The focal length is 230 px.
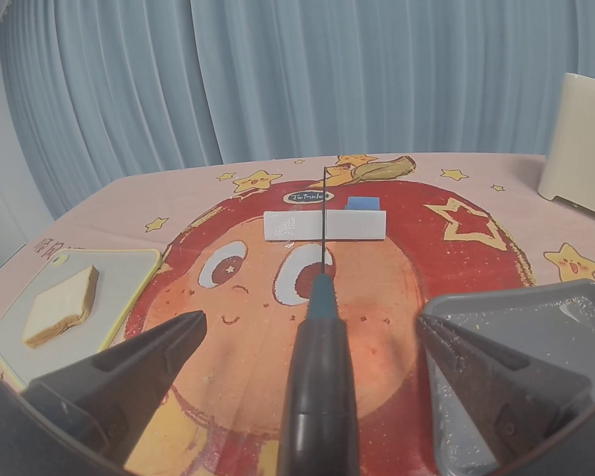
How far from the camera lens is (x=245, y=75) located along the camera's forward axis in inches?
29.39

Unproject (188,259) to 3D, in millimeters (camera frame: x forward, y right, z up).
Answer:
(226, -113, -24)

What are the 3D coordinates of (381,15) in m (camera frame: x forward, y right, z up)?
(0.508, 0.279, 0.747)

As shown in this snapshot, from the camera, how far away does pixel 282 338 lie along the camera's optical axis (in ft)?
0.48

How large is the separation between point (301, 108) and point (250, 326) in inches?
34.12

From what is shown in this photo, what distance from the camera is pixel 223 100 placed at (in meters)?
0.81

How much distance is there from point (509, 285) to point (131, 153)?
5.283 ft

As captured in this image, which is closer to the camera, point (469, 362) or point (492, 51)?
point (469, 362)

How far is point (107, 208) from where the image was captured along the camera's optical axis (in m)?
0.40

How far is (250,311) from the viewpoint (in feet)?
0.55

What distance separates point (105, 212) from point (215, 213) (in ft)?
0.93

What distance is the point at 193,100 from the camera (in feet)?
2.71

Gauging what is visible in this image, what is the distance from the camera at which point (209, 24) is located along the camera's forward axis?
620mm

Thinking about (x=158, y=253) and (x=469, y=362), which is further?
(x=158, y=253)

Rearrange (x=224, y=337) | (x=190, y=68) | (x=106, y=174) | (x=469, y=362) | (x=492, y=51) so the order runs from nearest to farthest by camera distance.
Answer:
(x=469, y=362) < (x=224, y=337) < (x=492, y=51) < (x=190, y=68) < (x=106, y=174)

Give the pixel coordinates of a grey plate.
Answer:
(543, 353)

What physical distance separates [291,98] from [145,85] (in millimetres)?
771

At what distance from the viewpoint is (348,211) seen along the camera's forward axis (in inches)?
7.93
